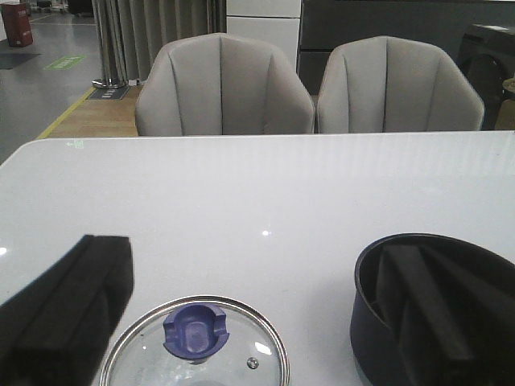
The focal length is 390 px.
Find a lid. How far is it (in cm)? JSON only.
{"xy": [204, 339], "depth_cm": 34.8}
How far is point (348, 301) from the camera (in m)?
0.454
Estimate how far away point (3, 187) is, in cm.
66.7
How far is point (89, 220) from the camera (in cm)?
59.4
